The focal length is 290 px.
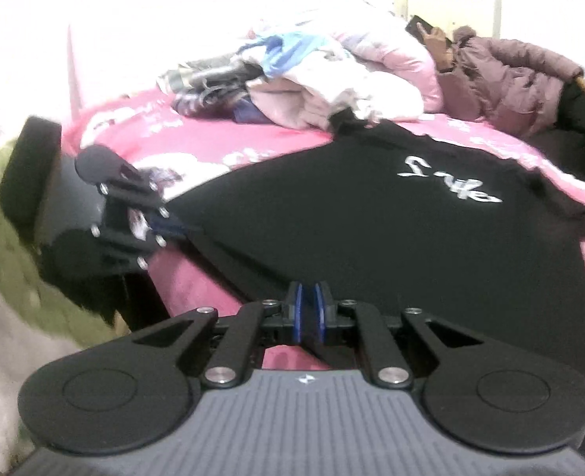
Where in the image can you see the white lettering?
(451, 180)

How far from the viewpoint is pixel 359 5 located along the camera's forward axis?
85.5 centimetres

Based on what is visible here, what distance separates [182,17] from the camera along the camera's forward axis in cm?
103.1

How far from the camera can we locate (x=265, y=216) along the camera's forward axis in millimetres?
333

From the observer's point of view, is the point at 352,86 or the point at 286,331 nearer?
the point at 286,331

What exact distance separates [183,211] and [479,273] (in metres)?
0.335

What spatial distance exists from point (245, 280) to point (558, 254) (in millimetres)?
388

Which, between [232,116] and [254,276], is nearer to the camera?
[254,276]

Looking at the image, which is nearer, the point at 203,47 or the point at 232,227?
the point at 232,227

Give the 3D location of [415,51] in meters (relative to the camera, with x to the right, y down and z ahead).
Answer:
(0.376, -0.580, 0.718)

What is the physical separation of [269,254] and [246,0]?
1.552 m

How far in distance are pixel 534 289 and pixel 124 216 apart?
0.397 meters

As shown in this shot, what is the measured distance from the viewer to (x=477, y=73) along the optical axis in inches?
26.88

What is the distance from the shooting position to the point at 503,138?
64.8cm

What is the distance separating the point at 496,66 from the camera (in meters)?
0.655

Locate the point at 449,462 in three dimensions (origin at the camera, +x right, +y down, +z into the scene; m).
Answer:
(0.025, 0.037, 0.032)

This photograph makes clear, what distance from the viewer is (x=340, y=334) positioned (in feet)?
0.302

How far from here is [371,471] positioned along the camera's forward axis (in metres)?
0.034
